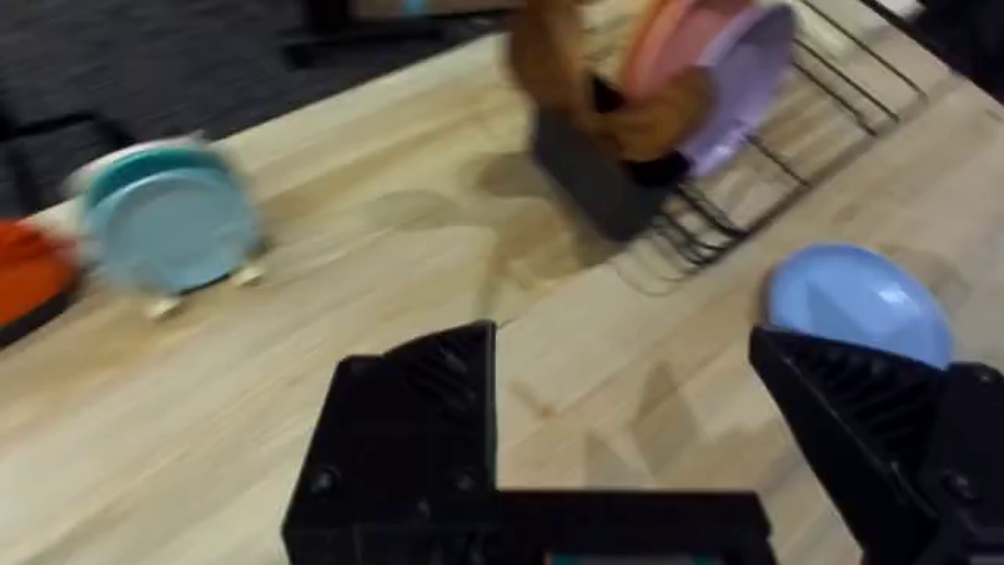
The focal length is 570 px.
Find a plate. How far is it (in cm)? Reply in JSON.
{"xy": [855, 298], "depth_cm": 56.7}
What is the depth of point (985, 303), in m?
0.588
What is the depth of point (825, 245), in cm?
56.8
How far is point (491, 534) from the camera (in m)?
0.102
